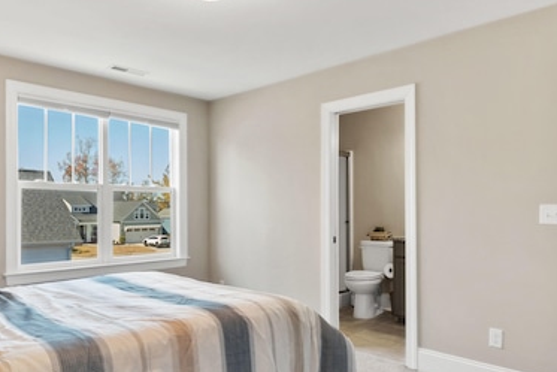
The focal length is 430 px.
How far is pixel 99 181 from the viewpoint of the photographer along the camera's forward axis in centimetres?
405

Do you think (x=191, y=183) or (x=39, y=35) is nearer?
(x=39, y=35)

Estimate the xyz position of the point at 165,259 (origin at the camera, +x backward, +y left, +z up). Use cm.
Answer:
(-447, 121, -77)

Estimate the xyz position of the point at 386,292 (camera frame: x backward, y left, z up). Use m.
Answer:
(-5.30, -1.28, -1.29)

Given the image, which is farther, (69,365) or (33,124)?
(33,124)

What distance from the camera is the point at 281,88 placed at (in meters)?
4.35

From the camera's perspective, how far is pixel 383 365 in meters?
3.41

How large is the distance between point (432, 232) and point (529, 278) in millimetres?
680

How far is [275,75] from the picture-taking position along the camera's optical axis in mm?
4170

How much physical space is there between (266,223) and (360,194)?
178 cm

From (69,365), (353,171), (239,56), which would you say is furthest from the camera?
(353,171)

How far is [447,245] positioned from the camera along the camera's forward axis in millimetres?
3244

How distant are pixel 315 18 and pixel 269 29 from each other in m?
0.34

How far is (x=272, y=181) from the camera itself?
4377mm

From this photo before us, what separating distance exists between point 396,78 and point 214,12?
155 cm

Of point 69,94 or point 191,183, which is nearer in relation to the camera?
point 69,94

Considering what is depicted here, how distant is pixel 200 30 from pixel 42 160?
1.86 metres

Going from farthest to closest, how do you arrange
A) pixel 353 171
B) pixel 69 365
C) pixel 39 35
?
pixel 353 171, pixel 39 35, pixel 69 365

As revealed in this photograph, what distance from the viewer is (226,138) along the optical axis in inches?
190

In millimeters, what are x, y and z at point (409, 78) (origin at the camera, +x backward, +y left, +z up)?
(-3485, -1000, 823)

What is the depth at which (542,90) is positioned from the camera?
2.89 m

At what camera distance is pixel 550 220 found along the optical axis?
9.25 feet

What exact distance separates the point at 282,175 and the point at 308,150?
0.38m
